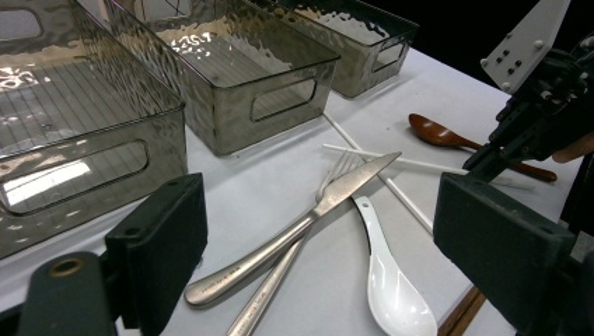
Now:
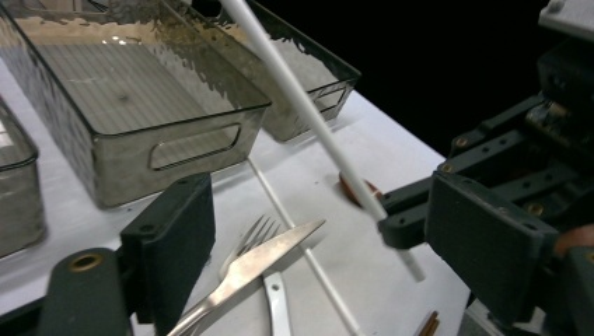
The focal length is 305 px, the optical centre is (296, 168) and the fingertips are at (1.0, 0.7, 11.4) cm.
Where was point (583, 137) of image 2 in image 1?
out of view
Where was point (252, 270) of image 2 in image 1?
[344, 192]
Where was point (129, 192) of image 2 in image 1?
[238, 141]
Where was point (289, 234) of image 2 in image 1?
[371, 164]
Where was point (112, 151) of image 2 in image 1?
[226, 103]
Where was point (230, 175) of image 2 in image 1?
[310, 128]
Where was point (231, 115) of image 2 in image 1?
[309, 69]
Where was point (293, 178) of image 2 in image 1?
[366, 127]
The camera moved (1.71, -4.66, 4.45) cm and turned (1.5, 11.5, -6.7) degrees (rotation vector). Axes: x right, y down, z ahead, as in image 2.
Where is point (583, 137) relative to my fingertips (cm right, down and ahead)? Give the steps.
Match in image 1: out of view, so can't triangulate
Depth by eye ≈ 14.2 cm
Right of the camera = (x − centre x) × depth / focal length = (583 − 296) × 14.2 / 305 = 13.4 cm
Down from the camera = (y − centre y) × depth / focal length = (137 − 168) × 14.2 / 305 = -1.4 cm
Offset = (right, down, depth) − fingertips = (13.4, -1.4, 14.2) − (1.0, 0.7, 11.4) = (12.4, -2.1, 2.8) cm
Between the fingers? no
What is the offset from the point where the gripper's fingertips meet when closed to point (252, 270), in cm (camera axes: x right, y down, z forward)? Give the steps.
Match in image 1: (344, 192)
Lens distortion: small
With the camera's turn undone = (344, 192) rotated by (-1.5, -11.5, 6.7) degrees = (279, 202)
Parallax in y = 202 − 270 = -68 px
Pixels from centre = 202 − 168 = 34 px
Depth = (focal length × move down − pixels from centre × move ahead) / parallax = (305 × (-4.66) − 34 × 4.45) / (-68) = (-1421.3 − 151.3) / (-68) = -1572.6 / (-68) = 23.1 cm
Right of the camera = (x − centre x) × depth / focal length = (252 − 296) × 23.1 / 305 = -3.3 cm
Down from the camera = (y − centre y) × depth / focal length = (270 − 168) × 23.1 / 305 = 7.7 cm
Offset = (right, down, depth) − fingertips = (-3.3, 7.7, 23.1) − (1.0, 0.7, 11.4) = (-4.3, 7.0, 11.7) cm
Between the fingers? no
